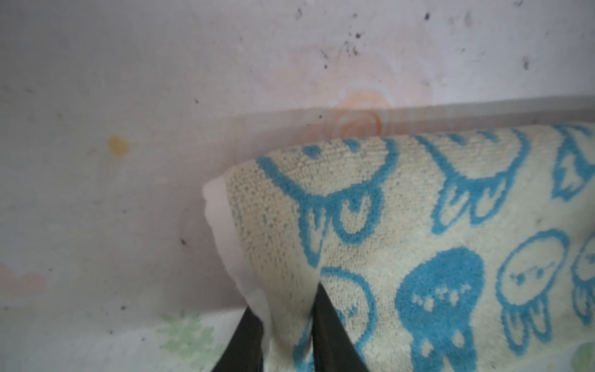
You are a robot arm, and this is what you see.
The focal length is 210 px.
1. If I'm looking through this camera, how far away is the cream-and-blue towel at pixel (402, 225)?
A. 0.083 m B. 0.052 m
A
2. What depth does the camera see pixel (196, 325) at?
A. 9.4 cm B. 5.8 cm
A
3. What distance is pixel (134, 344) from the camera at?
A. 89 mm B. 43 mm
A
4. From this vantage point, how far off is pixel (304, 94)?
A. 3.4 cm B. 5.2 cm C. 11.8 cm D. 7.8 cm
D
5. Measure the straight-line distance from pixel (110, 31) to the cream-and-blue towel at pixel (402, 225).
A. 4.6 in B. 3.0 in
A
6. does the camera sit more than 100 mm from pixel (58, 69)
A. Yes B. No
B
